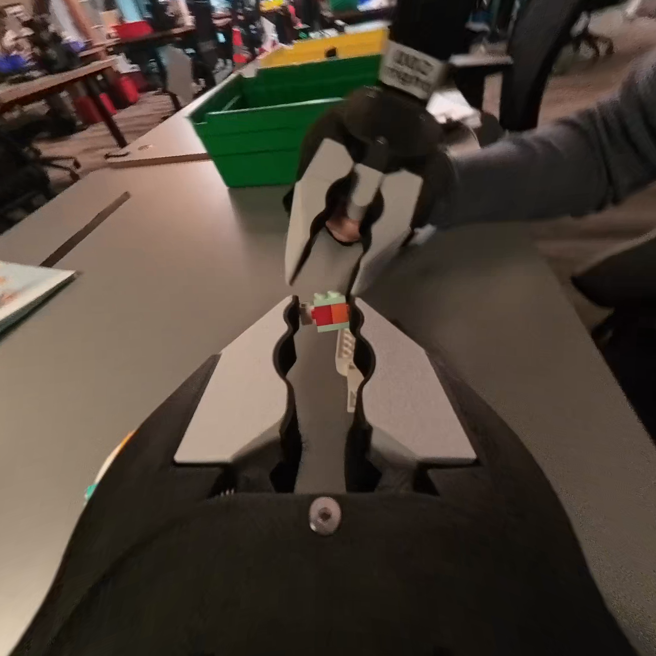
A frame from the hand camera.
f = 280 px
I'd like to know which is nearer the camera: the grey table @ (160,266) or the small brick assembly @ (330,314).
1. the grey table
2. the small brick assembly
2. the small brick assembly
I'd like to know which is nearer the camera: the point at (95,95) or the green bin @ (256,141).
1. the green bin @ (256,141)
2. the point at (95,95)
1. the green bin @ (256,141)
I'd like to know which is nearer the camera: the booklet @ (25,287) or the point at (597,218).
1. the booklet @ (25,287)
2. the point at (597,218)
1. the booklet @ (25,287)
